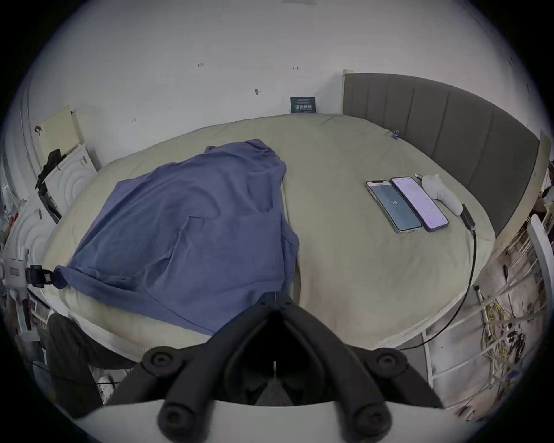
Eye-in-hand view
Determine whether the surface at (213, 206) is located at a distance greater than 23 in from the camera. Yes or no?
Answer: No.
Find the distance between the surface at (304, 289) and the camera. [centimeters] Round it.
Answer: Approximately 18 cm.
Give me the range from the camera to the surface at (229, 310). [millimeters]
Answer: Approximately 157 mm.
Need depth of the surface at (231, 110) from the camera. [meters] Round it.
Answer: Approximately 0.92 m.
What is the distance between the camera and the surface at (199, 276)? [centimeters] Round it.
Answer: Approximately 18 cm.
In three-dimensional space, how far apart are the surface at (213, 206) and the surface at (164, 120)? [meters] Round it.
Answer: Approximately 1.15 m.
